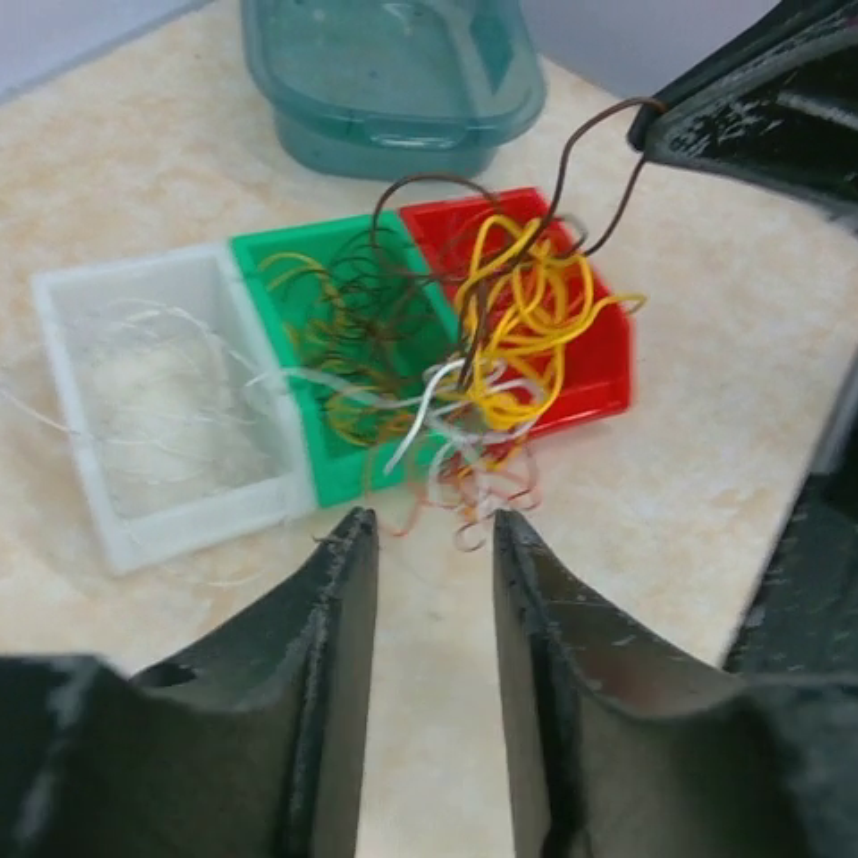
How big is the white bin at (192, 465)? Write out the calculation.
Actual span ≈ 18.3 cm
Edges: (138, 259), (215, 542)
Span in pixels = sqrt((215 - 138)^2 + (542 - 259)^2) = 293 px
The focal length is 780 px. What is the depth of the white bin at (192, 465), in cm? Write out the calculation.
Depth = focal length * actual span / span in pixels = 780 * 18.3 / 293 = 48.7 cm
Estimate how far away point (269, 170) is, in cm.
65.6
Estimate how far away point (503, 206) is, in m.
0.577
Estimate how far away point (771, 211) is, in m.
0.763
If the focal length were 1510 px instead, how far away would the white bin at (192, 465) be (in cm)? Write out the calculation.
Depth = focal length * actual span / span in pixels = 1510 * 18.3 / 293 = 94.3 cm
